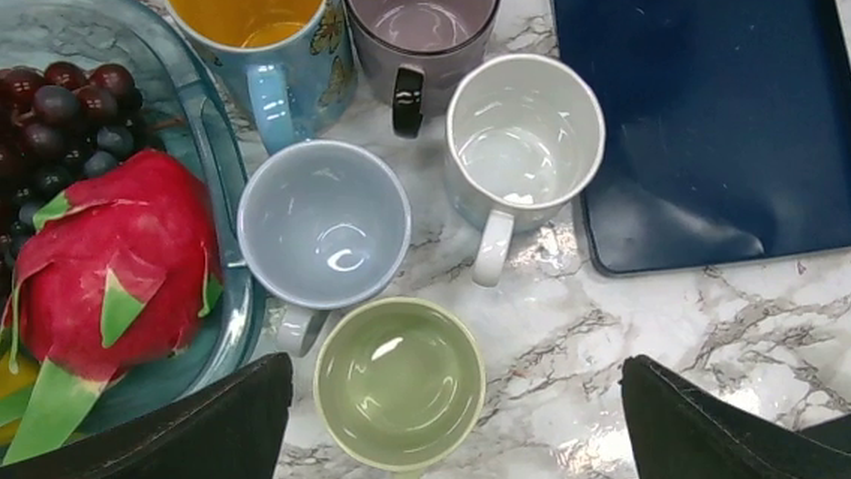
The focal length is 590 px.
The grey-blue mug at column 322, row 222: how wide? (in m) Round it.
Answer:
0.09 m.
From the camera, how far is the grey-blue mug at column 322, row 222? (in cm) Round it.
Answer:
35 cm.
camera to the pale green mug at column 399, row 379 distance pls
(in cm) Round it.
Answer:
38 cm.
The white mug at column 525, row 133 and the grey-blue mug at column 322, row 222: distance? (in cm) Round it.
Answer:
15 cm.
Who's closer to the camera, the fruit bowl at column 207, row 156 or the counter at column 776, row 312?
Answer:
The fruit bowl.
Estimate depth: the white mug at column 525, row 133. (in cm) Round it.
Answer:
41 cm.
